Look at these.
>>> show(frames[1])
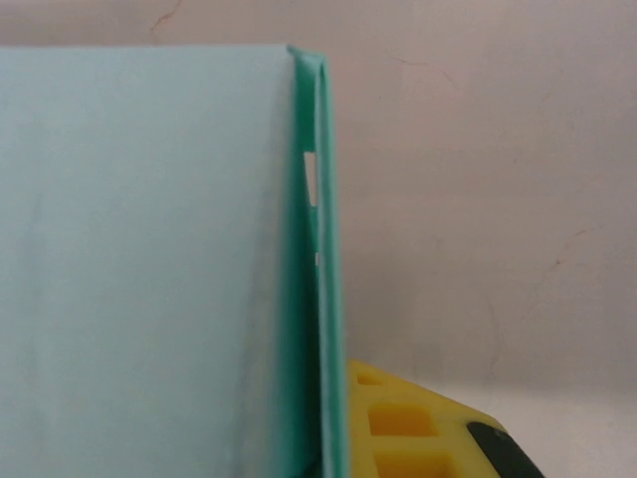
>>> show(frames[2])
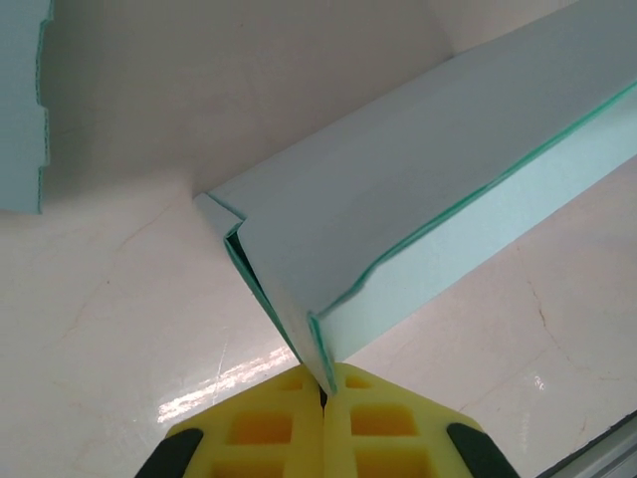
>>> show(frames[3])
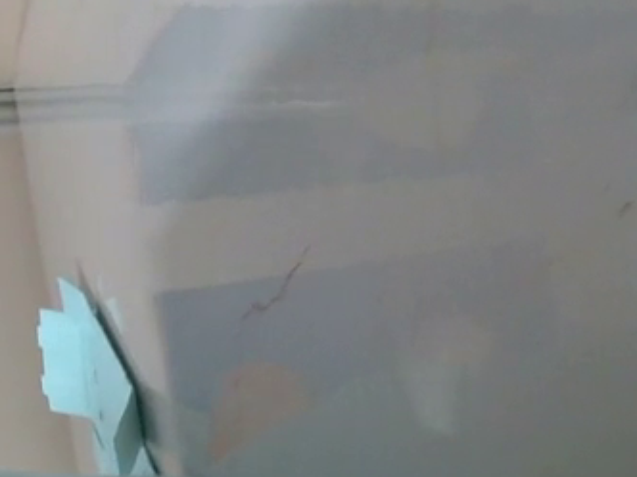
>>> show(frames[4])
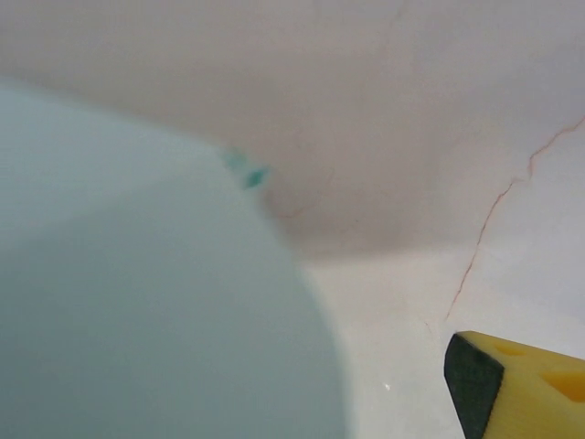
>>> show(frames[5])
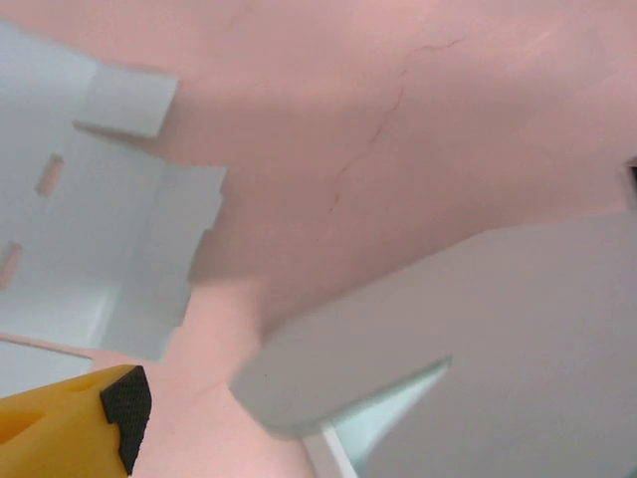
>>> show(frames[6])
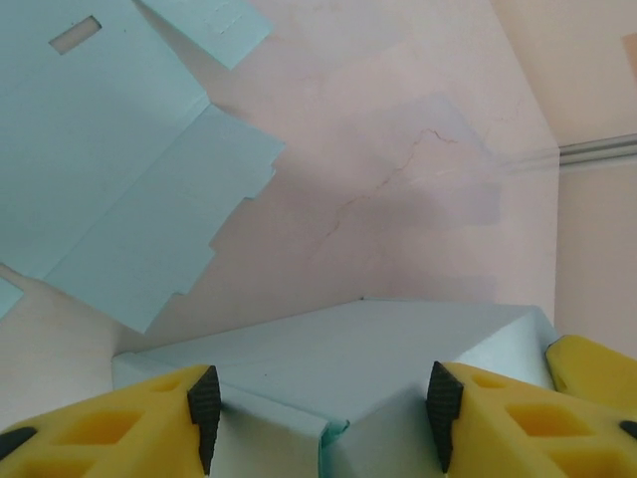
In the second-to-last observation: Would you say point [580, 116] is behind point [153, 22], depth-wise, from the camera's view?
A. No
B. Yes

B. Yes

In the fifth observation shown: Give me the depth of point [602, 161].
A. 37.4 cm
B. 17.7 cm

A. 37.4 cm

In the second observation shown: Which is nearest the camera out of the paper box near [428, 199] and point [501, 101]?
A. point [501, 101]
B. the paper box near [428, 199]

B. the paper box near [428, 199]

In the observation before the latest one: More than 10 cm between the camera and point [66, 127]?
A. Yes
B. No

A. Yes

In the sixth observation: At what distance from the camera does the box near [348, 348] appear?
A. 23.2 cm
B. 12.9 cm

B. 12.9 cm

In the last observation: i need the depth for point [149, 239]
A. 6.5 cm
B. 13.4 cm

B. 13.4 cm

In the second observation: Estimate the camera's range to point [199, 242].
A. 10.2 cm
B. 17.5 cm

B. 17.5 cm

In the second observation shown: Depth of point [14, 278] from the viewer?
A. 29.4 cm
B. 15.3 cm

B. 15.3 cm

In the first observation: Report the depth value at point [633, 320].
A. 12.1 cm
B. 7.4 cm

A. 12.1 cm

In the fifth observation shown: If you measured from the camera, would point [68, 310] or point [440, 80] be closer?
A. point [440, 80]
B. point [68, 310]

B. point [68, 310]

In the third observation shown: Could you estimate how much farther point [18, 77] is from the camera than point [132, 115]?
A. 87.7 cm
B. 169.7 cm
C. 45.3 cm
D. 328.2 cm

C. 45.3 cm

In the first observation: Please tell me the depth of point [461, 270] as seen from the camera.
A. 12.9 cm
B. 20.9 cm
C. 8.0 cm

A. 12.9 cm

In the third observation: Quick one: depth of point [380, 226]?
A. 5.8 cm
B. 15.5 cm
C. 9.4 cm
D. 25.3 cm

B. 15.5 cm

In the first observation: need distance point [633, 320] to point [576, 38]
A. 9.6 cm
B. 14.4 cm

A. 9.6 cm

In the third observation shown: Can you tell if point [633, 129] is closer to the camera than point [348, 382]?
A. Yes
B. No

A. Yes

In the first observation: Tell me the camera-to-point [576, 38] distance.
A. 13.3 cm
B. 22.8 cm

A. 13.3 cm

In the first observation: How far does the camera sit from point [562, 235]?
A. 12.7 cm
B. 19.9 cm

A. 12.7 cm

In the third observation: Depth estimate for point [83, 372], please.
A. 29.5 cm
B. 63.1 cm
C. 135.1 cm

B. 63.1 cm

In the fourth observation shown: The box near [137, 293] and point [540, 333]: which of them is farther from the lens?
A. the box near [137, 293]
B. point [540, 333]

B. point [540, 333]

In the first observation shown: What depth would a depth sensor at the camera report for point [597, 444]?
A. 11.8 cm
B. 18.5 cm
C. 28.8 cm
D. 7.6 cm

A. 11.8 cm

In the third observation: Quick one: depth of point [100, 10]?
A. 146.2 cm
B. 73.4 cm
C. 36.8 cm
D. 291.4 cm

C. 36.8 cm

